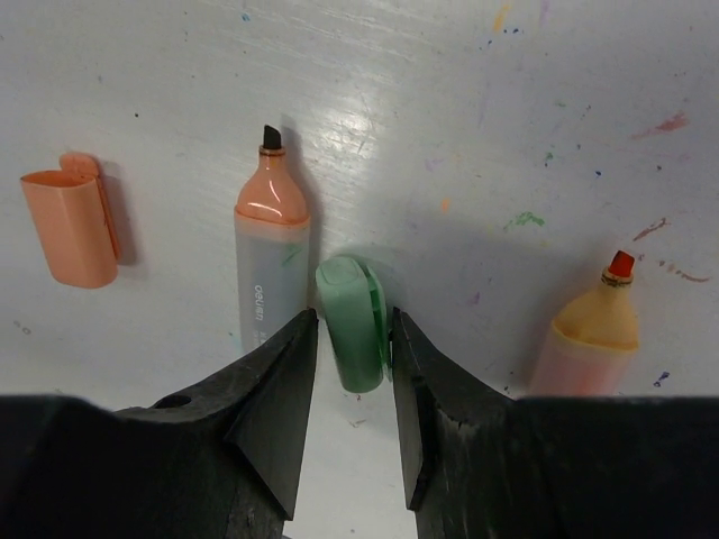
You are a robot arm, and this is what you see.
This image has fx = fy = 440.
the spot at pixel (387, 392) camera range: 17 centimetres
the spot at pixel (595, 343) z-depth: 12 centimetres
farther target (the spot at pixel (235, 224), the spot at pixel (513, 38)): the spot at pixel (235, 224)
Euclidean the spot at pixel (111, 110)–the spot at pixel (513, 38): 12 centimetres
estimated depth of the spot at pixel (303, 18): 11 centimetres
